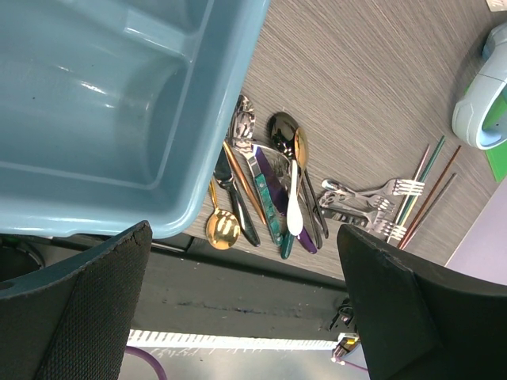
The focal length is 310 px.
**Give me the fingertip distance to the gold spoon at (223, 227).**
around 20.4 cm

